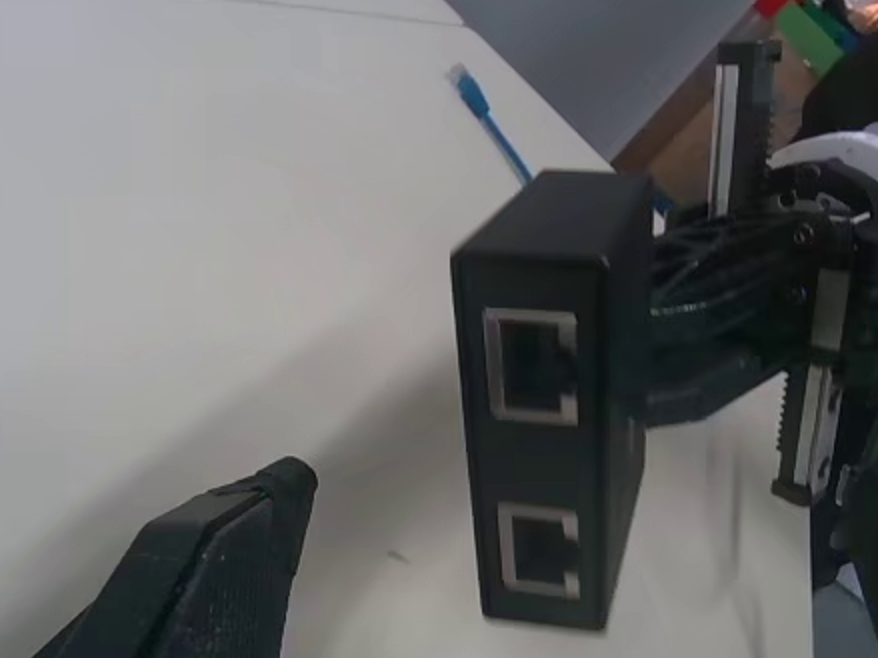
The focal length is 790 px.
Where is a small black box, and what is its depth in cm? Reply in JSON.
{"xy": [551, 285], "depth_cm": 9.2}
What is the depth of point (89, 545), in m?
0.15
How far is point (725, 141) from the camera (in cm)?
17.9
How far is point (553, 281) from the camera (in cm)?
9.2
